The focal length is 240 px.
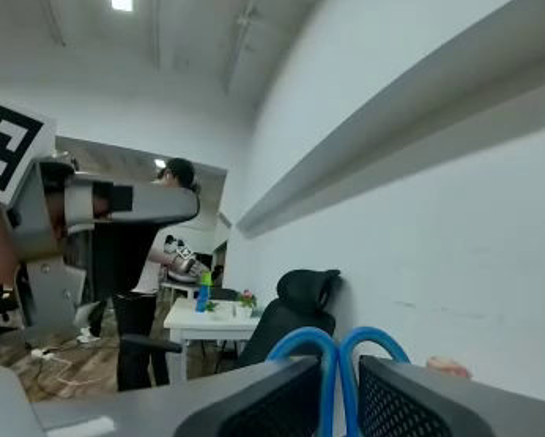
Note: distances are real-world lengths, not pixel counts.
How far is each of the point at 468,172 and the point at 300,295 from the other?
0.62 m

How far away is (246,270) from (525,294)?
2252 millimetres

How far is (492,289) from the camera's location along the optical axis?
0.921 ft

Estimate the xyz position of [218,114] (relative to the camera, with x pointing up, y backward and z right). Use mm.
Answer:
(1159, -2693, -641)

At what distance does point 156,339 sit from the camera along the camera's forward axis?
866 mm

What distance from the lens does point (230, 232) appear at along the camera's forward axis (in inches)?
102.43

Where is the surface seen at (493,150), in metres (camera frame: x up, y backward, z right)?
(0.144, -0.316, 0.400)

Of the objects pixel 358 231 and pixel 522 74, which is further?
pixel 358 231

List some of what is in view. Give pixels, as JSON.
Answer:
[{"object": "scissors", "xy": [336, 404]}]

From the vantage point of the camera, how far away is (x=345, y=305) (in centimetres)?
70.3

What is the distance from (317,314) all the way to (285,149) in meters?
0.78

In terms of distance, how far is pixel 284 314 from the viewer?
2.680 ft

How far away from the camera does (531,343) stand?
0.628ft

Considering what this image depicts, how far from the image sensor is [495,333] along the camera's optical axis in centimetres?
25.5

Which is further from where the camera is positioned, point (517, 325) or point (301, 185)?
point (301, 185)

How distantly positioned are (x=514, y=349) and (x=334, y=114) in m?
0.73

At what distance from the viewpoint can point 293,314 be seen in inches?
30.13

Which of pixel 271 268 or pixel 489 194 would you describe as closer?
pixel 489 194
